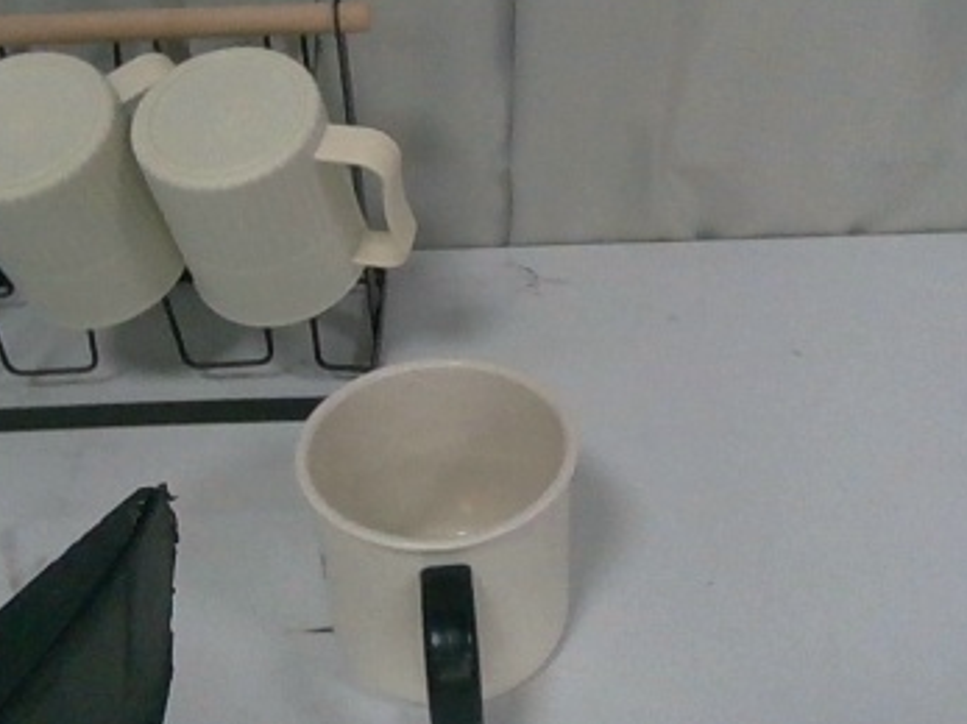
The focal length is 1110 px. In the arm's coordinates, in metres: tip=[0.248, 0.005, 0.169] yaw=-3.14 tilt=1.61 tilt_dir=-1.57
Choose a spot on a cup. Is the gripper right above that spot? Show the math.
Cup: at (433, 466)
Going straight down, the gripper lands: below the picture
Offset right in the picture ≈ -0.040 m
Offset up in the picture ≈ 0.266 m
Picture right, in the arm's axes = (cos(yaw), sin(yaw)) = (cos(-3.14), sin(-3.14)) = (-1.000, -0.002)
Picture up, in the arm's axes = (-sin(yaw), cos(yaw)) = (0.002, -1.000)
Move = offset right · picture right + offset up · picture up = -0.040 · (-1.000, -0.002) + 0.266 · (0.002, -1.000) = (0.041, -0.266) m
Target = tip + move = (0.248, 0.005) + (0.041, -0.266) = (0.289, -0.261) m
Distance to move = √(0.041² + (-0.266)²) = 0.269 m
Lined up (within 0.02 m)? 0.269 ≥ 0.02, so no
